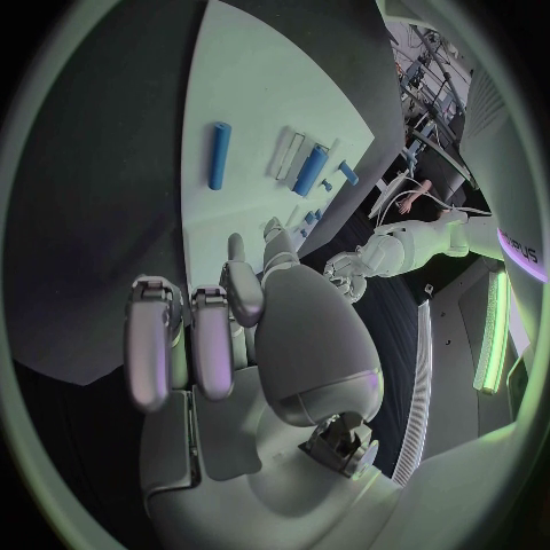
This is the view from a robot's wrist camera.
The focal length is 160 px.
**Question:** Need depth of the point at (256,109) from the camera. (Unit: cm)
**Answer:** 10.8 centimeters

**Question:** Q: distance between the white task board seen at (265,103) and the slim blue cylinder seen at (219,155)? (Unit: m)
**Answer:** 0.059 meters

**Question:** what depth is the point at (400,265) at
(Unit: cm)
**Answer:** 31.1 centimeters

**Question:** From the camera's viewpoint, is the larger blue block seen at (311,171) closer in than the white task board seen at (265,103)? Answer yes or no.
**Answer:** no

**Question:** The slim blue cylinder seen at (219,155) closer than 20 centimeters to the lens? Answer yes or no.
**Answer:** yes

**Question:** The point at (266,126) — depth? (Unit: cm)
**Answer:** 12.8 centimeters

